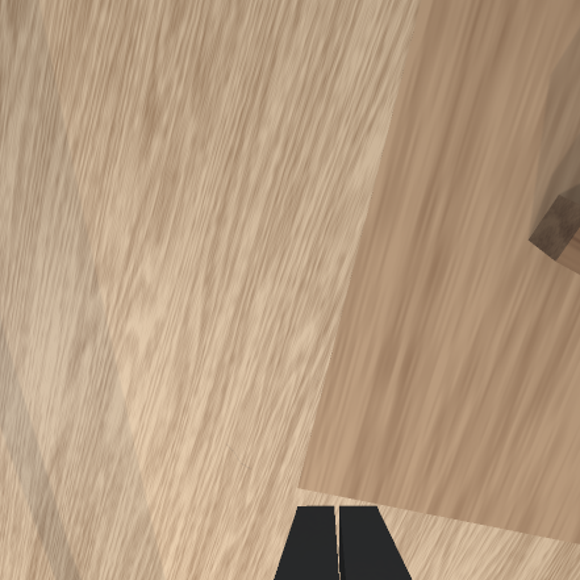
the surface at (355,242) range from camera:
32.0cm
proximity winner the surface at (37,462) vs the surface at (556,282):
the surface at (556,282)
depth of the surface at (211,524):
38.3cm
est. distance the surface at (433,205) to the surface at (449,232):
1.6cm
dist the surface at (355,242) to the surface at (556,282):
10.9cm
